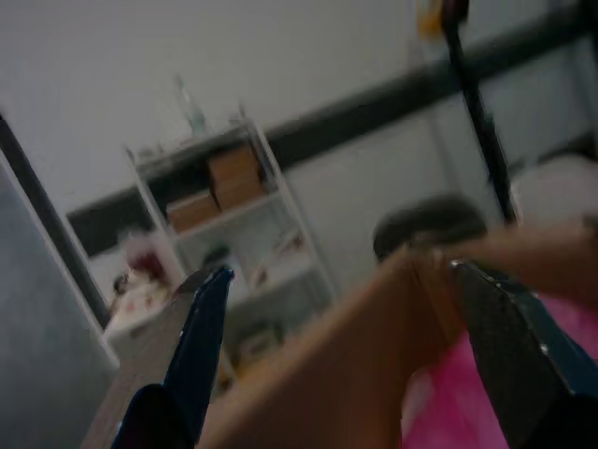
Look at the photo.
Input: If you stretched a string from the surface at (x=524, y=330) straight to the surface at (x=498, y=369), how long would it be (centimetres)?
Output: 1.4
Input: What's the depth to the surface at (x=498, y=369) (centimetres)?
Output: 8.4
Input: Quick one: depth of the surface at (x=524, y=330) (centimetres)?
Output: 7.5
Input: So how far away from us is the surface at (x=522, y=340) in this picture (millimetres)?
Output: 76
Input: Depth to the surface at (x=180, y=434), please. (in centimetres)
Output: 7.2
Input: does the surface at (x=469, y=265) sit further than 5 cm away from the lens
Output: Yes
